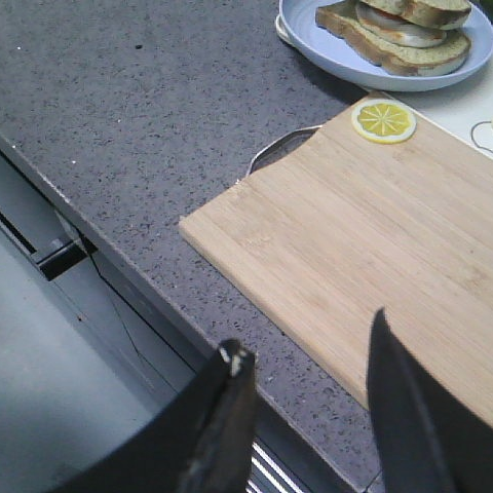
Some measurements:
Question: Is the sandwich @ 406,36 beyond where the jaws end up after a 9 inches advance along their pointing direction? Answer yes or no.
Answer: Yes

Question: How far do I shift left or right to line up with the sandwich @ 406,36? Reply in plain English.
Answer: The lateral move that lines the hand up with the sandwich @ 406,36 is 9.7 centimeters to the right.

